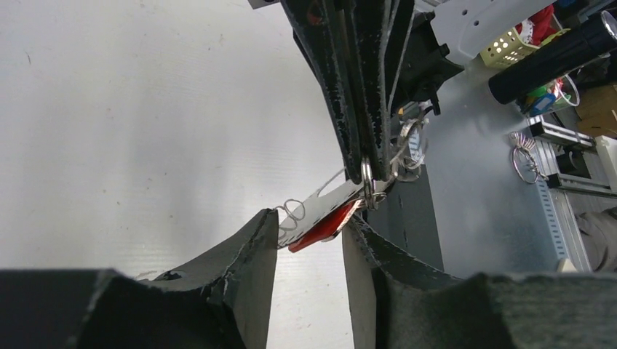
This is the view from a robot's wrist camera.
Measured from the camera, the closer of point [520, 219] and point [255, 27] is point [255, 27].
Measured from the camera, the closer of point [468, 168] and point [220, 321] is point [220, 321].
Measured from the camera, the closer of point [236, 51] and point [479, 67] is point [236, 51].
